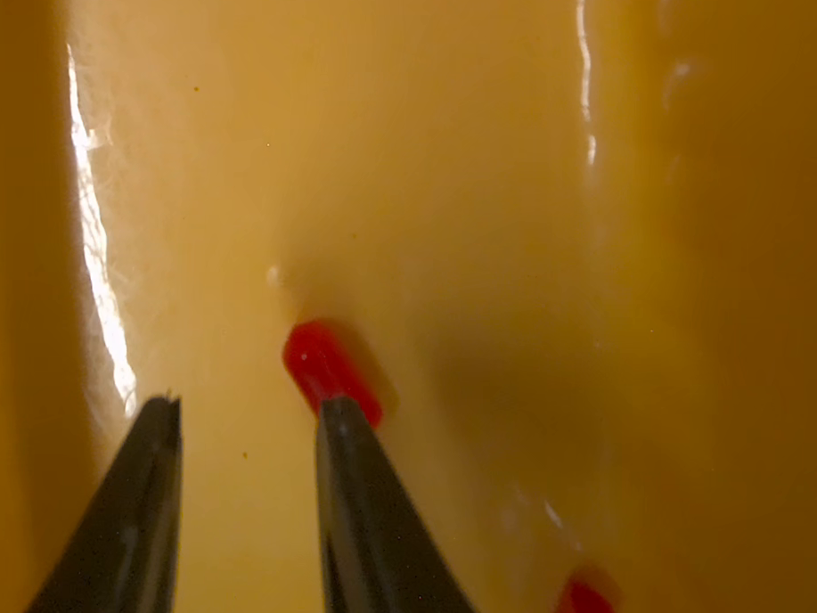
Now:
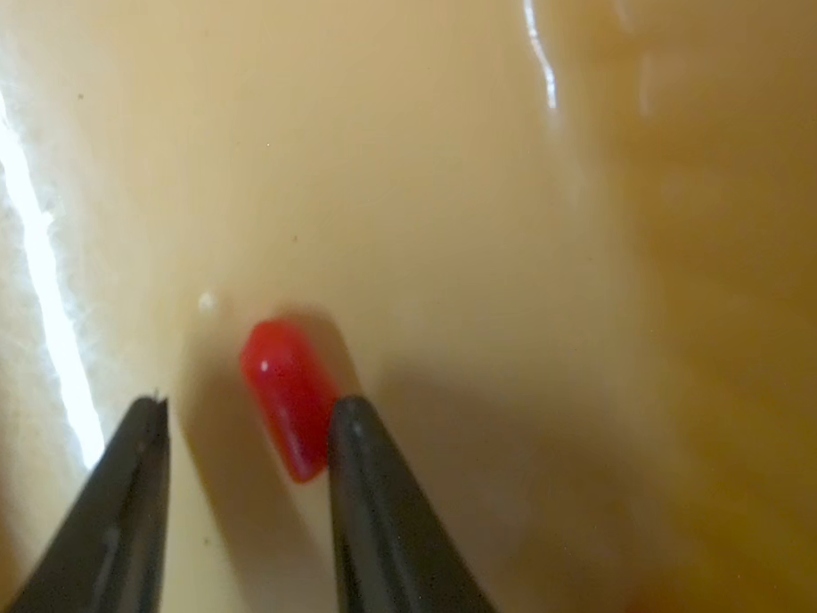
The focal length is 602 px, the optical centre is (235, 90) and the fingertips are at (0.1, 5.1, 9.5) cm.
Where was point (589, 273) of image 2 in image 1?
[593, 308]
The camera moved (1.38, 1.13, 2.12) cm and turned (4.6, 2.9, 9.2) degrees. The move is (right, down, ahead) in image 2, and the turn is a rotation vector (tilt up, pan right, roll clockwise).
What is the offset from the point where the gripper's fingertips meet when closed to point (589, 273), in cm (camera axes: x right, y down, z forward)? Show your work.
Same point in image 1: (593, 308)
Lens distortion: small, but non-square pixels can throw off triangulation
Estimated depth ≈ 10.7 cm
Right of the camera ≈ 6.3 cm
Down from the camera ≈ 3.1 cm
Offset = (right, down, depth) - fingertips = (6.3, 3.1, 10.7) - (0.1, 5.1, 9.5) = (6.2, -2.0, 1.2) cm
Between the fingers? no
